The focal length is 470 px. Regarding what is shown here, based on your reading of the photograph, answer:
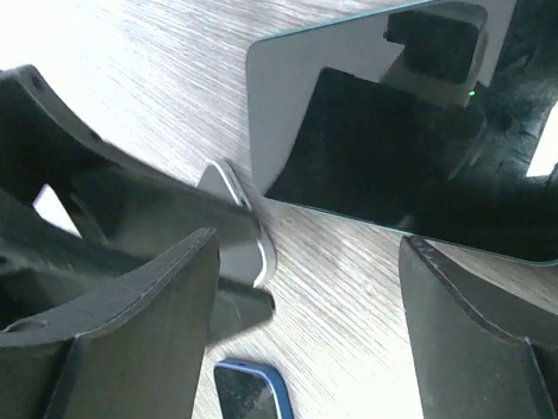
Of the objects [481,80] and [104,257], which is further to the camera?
[104,257]

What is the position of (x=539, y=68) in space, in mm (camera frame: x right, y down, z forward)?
(64, -35, 107)

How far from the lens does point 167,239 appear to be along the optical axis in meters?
0.220

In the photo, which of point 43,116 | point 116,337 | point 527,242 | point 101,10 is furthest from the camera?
point 101,10

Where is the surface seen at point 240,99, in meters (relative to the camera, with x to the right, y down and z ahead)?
(-0.018, -0.054, 0.230)

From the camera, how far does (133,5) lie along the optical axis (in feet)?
1.025

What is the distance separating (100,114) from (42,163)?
234 millimetres

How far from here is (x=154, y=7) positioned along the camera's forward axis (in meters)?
0.290

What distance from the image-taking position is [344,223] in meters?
0.185

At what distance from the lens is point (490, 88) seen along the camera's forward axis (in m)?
0.119

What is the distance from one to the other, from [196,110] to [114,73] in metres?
0.136

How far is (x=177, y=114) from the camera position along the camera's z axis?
29.0 centimetres

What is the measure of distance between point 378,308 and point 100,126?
0.330m

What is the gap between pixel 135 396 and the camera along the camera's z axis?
8.6cm

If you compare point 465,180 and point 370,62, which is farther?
point 370,62

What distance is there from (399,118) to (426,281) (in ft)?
0.192

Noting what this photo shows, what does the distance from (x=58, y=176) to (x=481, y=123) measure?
16.6cm

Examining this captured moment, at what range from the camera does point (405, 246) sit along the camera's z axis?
0.459ft

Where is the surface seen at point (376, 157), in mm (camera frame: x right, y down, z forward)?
(34, -18, 158)

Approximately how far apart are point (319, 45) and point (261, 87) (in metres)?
0.043

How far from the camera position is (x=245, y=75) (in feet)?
0.716

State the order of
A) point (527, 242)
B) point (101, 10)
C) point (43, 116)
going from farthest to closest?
point (101, 10)
point (43, 116)
point (527, 242)
